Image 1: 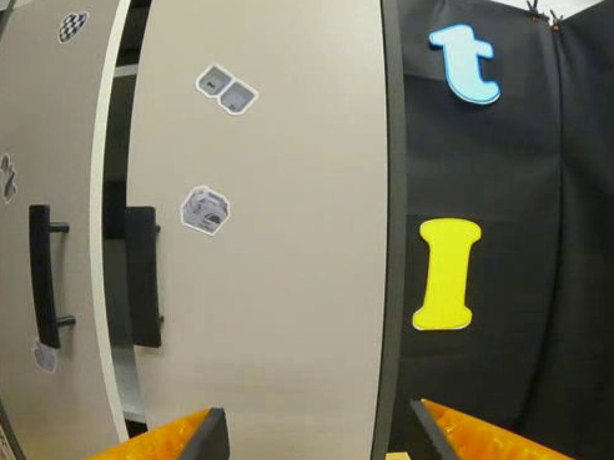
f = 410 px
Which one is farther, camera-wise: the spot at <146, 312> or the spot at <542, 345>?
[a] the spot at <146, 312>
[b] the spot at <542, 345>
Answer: b
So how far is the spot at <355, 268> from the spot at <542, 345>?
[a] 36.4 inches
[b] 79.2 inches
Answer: a
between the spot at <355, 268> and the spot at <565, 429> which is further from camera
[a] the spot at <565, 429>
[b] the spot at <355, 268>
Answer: a
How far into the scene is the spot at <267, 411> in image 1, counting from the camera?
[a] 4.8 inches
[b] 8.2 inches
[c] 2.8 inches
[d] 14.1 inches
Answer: d
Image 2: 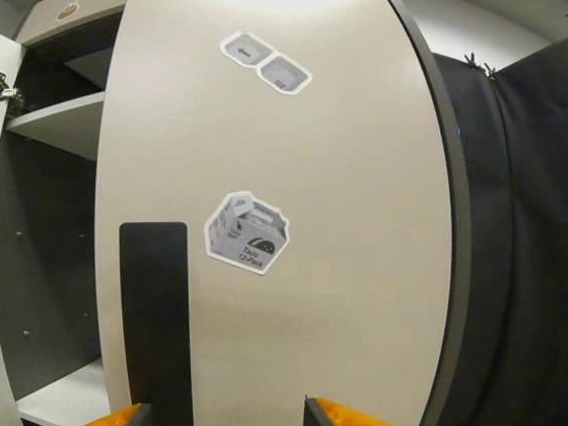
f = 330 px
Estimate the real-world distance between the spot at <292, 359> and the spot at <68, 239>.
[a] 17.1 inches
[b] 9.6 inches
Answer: a
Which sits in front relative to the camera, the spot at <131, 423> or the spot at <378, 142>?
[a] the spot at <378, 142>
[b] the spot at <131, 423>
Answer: b
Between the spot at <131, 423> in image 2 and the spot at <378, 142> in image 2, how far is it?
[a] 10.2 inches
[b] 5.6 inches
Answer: a
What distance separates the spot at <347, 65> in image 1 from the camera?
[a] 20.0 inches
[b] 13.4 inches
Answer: b
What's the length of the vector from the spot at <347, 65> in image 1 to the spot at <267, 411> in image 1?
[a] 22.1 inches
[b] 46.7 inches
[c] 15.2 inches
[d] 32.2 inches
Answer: c
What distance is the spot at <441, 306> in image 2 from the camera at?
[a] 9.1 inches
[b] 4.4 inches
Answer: a
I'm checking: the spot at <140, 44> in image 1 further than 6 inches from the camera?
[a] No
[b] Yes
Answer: b
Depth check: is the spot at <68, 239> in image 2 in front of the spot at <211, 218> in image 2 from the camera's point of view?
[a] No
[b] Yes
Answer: a
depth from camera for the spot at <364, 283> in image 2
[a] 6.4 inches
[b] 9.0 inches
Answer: b
